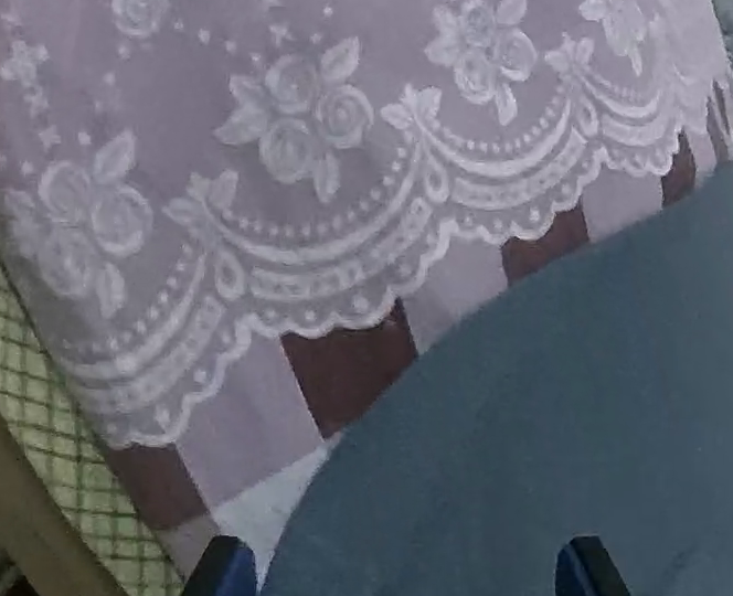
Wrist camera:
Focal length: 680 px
The spot at column 649, row 214 — depth? Approx. 0.150 metres
How far does the spot at column 214, row 224 lie from the point of view of this shot? Approx. 0.110 metres
camera to the spot at column 300, row 31 distance pls Approx. 0.108 metres
Distance of the spot at column 569, row 395 from the lens? Approx. 0.142 metres
So how far away from us is the spot at column 237, row 295 in this picture? Approx. 0.113 metres
